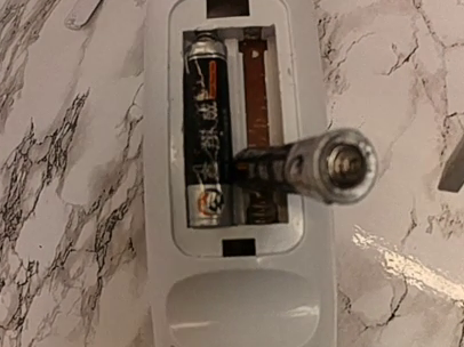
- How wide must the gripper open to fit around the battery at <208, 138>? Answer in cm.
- 1.0 cm.
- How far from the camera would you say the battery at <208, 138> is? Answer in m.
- 0.081 m.
